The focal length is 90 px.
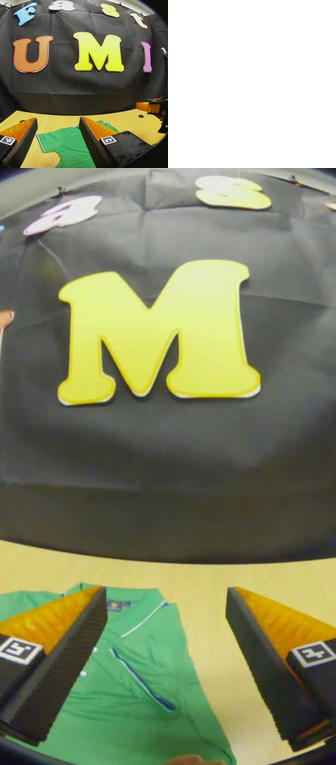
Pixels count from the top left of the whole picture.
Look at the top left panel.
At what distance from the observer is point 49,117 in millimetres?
476

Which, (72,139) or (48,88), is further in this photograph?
(48,88)

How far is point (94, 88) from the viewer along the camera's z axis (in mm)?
522

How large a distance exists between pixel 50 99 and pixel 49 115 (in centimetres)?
12.7

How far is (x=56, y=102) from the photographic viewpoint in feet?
1.664

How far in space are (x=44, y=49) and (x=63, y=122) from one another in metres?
0.512

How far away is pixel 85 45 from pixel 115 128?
563 millimetres

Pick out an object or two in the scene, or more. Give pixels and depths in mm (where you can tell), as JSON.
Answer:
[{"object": "green polo shirt", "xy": [71, 152]}, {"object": "wooden table", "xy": [126, 120], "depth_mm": 473}]

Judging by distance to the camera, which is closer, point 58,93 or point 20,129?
point 20,129

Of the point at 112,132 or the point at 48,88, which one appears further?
the point at 48,88

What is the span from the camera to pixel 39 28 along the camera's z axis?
1.474 ft

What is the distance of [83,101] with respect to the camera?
1.736 feet

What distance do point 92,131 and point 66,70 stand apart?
1.429ft

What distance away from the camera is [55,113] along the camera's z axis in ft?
1.717

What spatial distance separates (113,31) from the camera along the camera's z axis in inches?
20.75

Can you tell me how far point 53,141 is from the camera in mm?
270

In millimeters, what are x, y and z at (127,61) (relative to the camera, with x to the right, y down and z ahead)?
(316, -172, 550)

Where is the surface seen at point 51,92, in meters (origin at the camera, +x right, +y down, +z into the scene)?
(-0.192, 0.056, 0.490)
